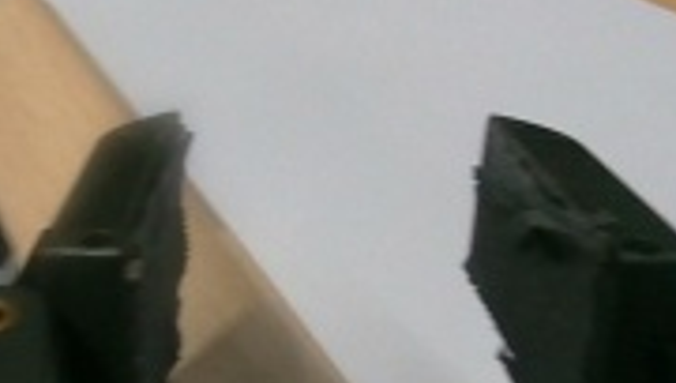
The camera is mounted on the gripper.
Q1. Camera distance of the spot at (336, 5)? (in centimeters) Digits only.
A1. 41.8

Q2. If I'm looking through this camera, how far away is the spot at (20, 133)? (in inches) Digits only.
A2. 6.0

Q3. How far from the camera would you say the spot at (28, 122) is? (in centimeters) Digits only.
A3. 15.5

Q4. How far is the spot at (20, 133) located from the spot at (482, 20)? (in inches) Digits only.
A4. 11.6

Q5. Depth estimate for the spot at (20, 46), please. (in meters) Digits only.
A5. 0.171

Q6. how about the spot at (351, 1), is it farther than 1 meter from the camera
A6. no

